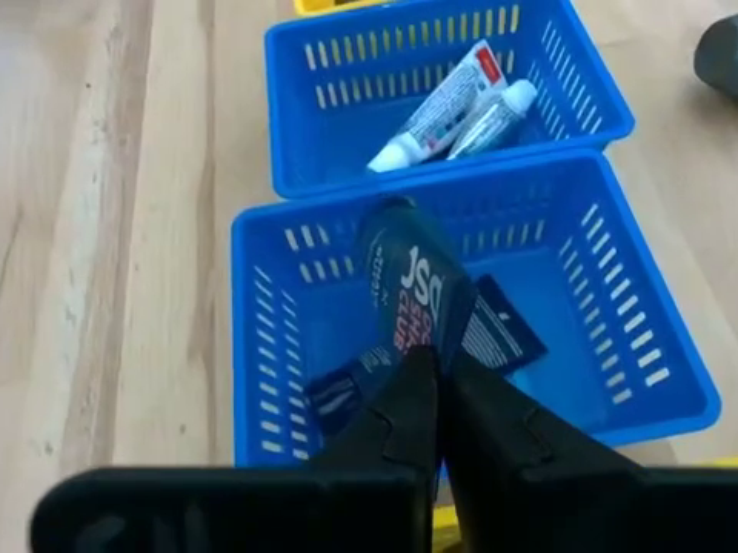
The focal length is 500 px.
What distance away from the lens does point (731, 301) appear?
8.65 inches

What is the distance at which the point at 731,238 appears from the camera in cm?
23.4

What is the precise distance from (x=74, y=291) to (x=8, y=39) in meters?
0.25

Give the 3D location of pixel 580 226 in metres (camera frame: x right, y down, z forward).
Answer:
(0.092, -0.022, 0.213)

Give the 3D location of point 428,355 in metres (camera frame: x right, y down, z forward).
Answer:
(0.012, 0.015, 0.097)

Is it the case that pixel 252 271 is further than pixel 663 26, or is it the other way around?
pixel 663 26

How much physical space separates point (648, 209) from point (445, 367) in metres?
0.21

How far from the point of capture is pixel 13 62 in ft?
1.20

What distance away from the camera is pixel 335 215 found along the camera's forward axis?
0.21 m

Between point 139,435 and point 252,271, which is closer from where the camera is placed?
point 252,271

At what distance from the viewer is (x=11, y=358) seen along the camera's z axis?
0.25m

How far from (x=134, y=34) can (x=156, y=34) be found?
0.02m

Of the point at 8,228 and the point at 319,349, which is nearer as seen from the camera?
the point at 319,349

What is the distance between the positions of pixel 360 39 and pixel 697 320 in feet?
0.71

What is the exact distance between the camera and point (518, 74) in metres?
0.28

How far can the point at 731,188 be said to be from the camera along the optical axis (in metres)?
0.25

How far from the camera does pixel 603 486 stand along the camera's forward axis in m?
0.04
